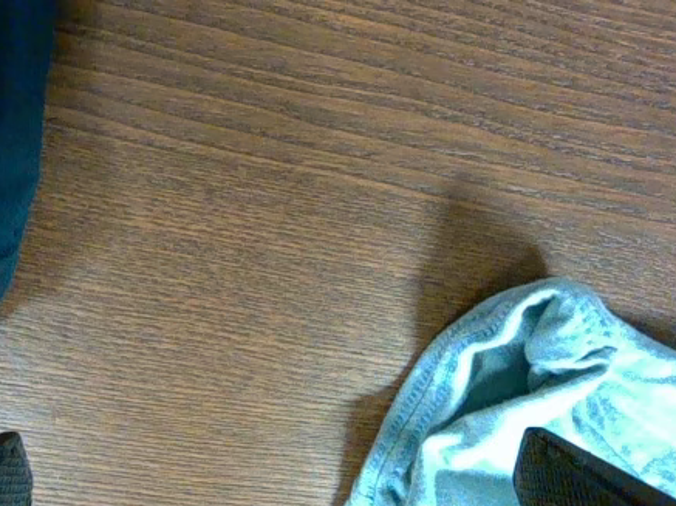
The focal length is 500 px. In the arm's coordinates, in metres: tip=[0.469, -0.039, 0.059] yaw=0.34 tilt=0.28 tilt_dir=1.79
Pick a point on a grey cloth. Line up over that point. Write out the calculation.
Grey cloth: at (539, 362)
Going straight down, the gripper lands at: (267, 345)
Error right in the image ≈ 0.081 m
Error up in the image ≈ -0.001 m
Image right, in the arm's axes = (cos(yaw), sin(yaw)) = (cos(0.34), sin(0.34)) = (0.943, 0.333)
Image up, in the arm's axes = (-sin(yaw), cos(yaw)) = (-0.333, 0.943)
Move = error right * image right + error up * image up = 0.081 * (0.943, 0.333) + (-0.001) * (-0.333, 0.943) = (0.077, 0.026) m
Target = tip + move = (0.469, -0.039) + (0.077, 0.026) = (0.546, -0.013) m
Distance to move = sqrt(0.077^2 + 0.026^2) = 0.081 m
Already lined up (within 0.02 m)? 0.081 >= 0.02, so no
